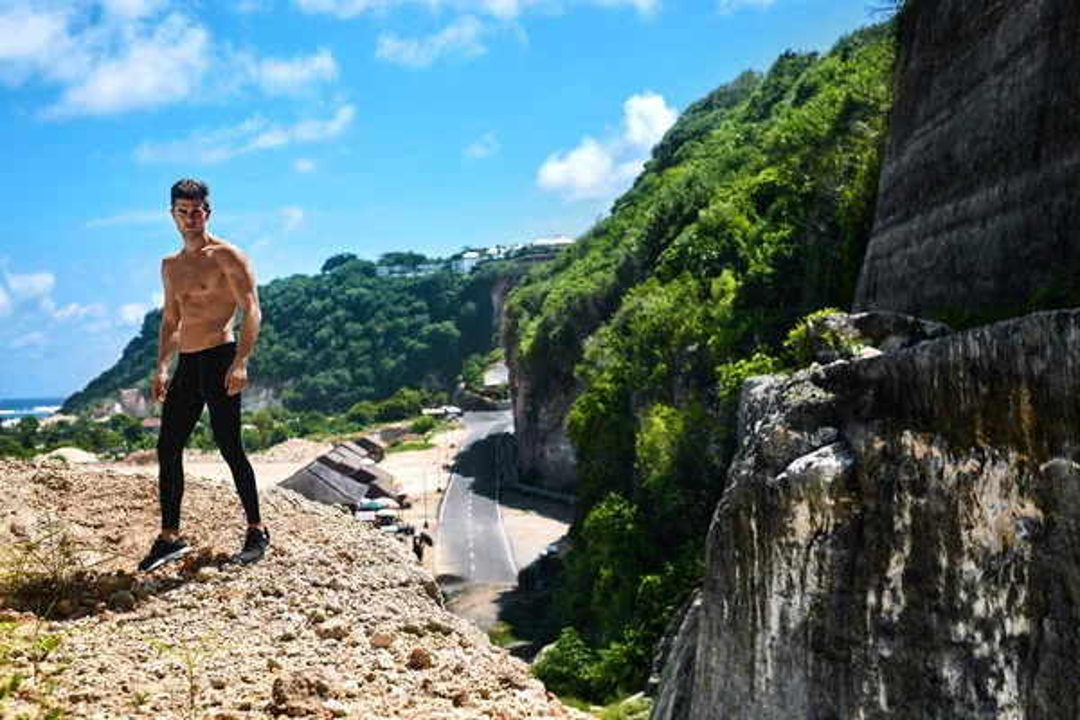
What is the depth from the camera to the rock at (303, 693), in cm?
414.5
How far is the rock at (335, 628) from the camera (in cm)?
528.5
